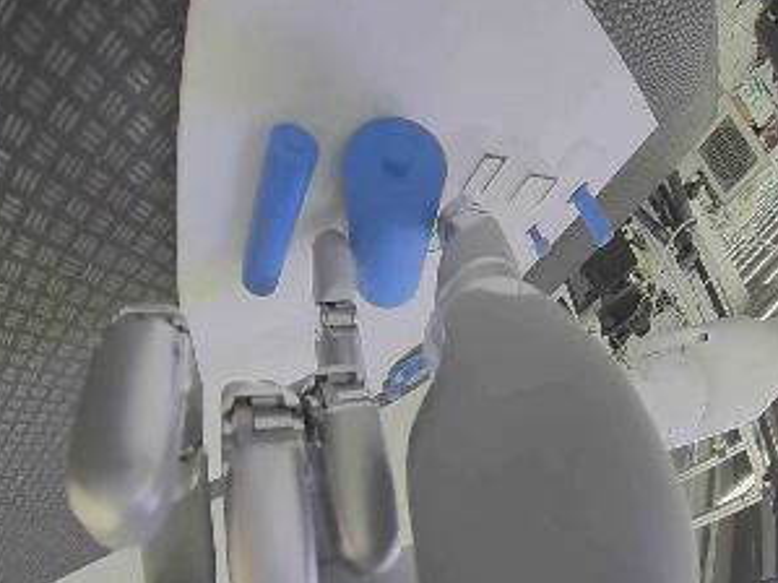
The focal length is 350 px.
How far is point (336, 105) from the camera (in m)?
0.094
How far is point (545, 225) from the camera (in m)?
0.301
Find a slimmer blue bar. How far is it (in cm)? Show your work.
Pixel: (274, 204)
Edges: (261, 296), (297, 125)
Size in pixels = √((297 − 261)² + (296 − 125)²) = 175 px
Real size ≈ 4.8 cm
Distance = focal length × real size ÷ size in pixels = 350 × 4.8 ÷ 175 = 9.6 cm
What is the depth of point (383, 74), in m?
0.094
